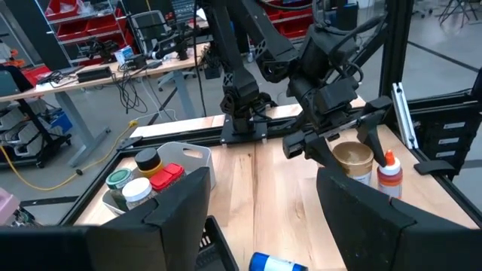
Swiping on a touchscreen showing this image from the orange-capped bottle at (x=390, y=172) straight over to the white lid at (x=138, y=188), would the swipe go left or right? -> Left.
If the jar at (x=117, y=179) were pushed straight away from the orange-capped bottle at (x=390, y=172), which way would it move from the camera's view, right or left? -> Left.
